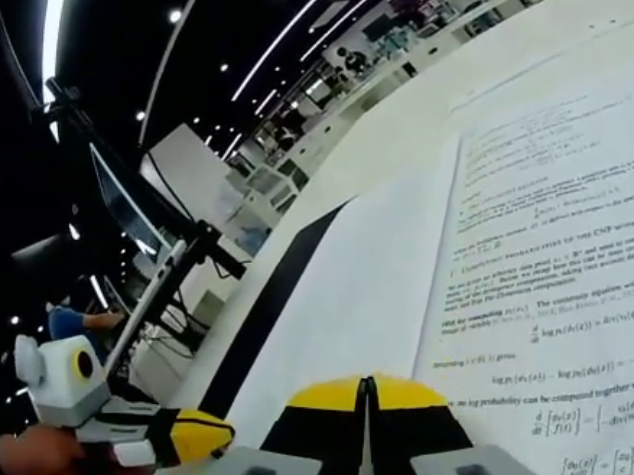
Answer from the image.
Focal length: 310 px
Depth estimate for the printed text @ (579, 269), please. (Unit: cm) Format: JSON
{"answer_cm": 7.7}
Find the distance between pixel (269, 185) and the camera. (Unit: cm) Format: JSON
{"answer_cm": 336.0}
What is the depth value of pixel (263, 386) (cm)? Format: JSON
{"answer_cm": 21.2}
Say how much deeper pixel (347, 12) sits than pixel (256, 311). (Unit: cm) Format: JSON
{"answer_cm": 452.2}
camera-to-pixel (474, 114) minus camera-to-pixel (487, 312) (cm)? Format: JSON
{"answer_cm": 17.3}
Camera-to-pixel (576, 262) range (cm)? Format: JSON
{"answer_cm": 8.0}
